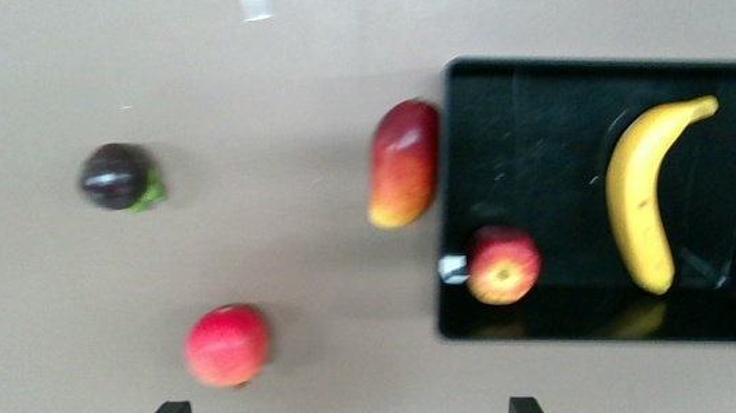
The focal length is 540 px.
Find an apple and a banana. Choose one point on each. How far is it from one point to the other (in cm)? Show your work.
Apple: at (501, 252), depth ~ 48.1 cm
Banana: at (646, 141), depth ~ 47.7 cm
Offset in the image plane ~ 16.3 cm
Depth offset = 48.1 - 47.7 = 0.4 cm
Total distance = sqrt(offset in the image plane**2 + depth offset**2) = sqrt(16.3**2 + 0.4**2) = 16.3 cm
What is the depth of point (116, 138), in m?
0.519
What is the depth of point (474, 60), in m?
0.464
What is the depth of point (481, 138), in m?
0.517
